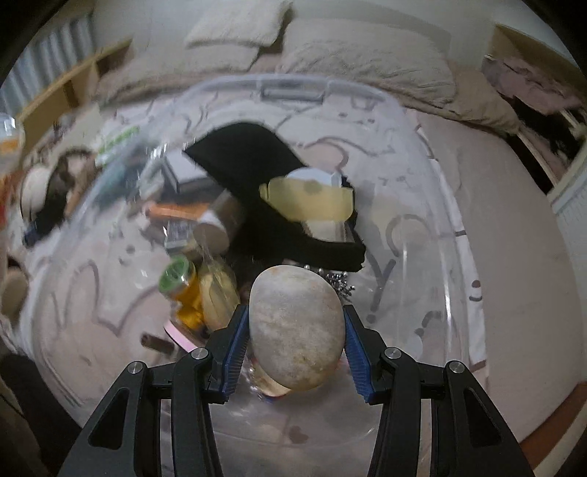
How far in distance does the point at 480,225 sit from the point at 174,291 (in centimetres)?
52.8

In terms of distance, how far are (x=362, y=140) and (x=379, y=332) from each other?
0.416 meters

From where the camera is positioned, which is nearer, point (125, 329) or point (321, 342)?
point (321, 342)

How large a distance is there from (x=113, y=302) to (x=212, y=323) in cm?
23.2

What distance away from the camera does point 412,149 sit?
445 mm

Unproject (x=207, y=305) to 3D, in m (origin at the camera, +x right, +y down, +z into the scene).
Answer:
(-0.072, 0.044, 0.174)

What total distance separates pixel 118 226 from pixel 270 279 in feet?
1.288

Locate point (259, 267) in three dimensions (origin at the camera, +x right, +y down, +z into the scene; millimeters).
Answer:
(-38, 15, 235)

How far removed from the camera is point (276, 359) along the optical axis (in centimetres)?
9.4

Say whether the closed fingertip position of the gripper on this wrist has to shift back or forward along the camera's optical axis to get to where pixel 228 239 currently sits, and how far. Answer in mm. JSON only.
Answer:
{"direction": "forward", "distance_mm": 111}

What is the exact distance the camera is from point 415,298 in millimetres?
281

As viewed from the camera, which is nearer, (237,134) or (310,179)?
(237,134)

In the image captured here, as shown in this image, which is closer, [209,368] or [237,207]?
[209,368]

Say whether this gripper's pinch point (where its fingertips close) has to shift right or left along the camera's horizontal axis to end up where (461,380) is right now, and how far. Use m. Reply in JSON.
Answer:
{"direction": "right", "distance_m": 0.059}

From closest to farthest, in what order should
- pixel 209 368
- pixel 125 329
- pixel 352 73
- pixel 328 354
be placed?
pixel 209 368, pixel 328 354, pixel 125 329, pixel 352 73

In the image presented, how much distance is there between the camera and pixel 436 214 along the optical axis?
1.155ft

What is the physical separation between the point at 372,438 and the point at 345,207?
301mm

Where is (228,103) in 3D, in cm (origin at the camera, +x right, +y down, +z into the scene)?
(-19.6, -44.0, 54.1)

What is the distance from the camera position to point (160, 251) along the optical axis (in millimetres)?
315

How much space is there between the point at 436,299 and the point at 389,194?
0.656ft

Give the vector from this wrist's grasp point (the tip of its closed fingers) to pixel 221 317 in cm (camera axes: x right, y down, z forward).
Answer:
(-6.2, 1.7, 4.4)

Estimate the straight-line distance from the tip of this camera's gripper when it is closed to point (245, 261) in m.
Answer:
0.124

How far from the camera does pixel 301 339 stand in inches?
3.78

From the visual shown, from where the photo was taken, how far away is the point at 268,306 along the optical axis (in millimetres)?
108

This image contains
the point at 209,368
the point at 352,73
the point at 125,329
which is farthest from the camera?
the point at 352,73

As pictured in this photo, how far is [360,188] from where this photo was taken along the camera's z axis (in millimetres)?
380

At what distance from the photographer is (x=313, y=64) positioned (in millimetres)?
566
